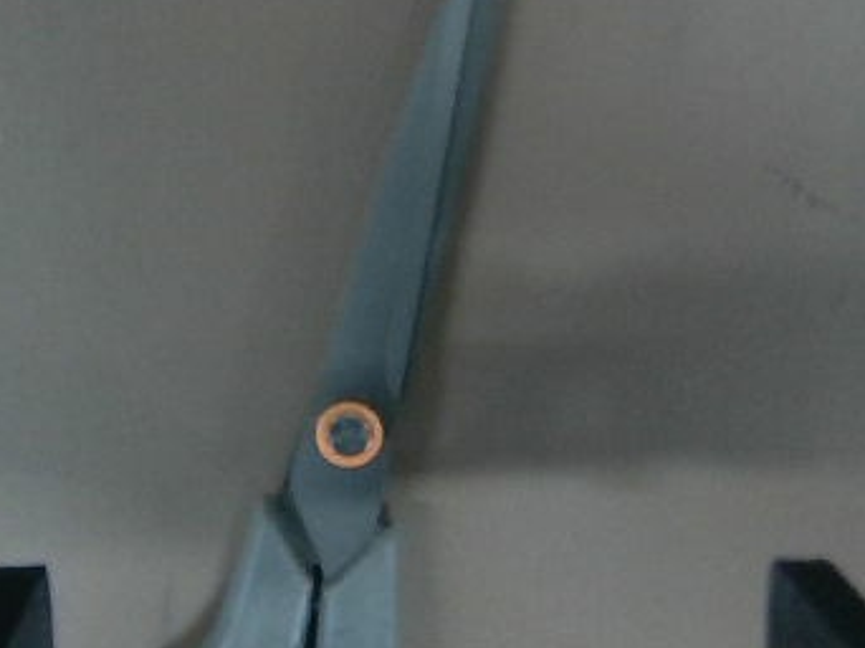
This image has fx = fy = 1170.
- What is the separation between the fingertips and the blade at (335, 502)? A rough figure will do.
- 3 cm
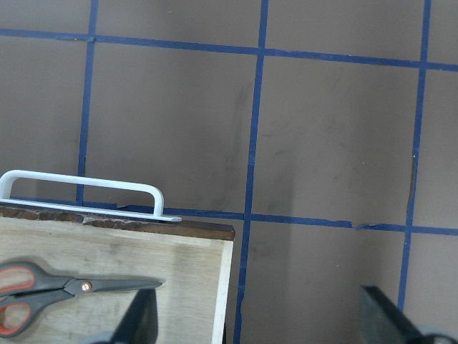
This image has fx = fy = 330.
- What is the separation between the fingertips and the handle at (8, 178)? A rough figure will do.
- 30 cm
